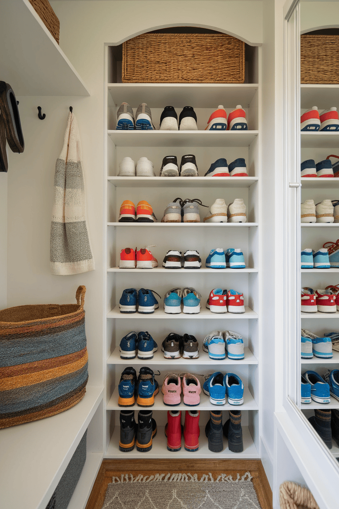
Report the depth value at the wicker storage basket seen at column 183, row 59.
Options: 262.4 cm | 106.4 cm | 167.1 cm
167.1 cm
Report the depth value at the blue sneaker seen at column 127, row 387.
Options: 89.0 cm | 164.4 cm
164.4 cm
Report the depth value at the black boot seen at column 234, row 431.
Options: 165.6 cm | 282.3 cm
165.6 cm
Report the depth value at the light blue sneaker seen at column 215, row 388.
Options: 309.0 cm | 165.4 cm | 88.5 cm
165.4 cm
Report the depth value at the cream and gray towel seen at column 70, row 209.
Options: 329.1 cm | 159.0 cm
159.0 cm
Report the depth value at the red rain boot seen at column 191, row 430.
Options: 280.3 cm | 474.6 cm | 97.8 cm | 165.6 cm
165.6 cm
